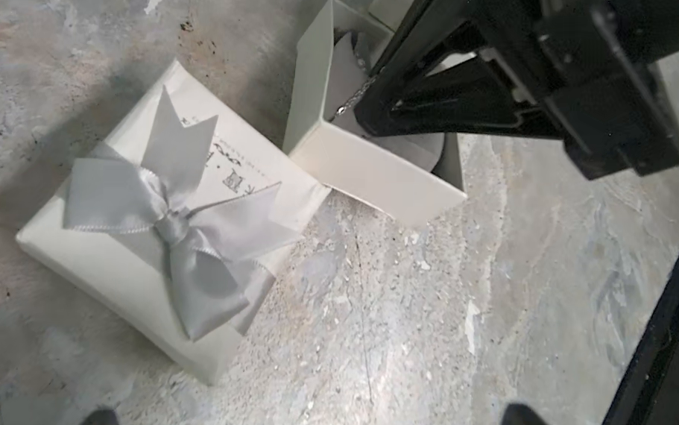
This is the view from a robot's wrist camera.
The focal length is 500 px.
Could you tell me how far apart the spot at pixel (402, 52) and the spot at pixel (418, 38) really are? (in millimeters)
9 millimeters
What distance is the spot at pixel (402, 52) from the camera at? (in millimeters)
185 millimeters
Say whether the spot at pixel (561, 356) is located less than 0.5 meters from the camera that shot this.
yes
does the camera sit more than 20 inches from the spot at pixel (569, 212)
no
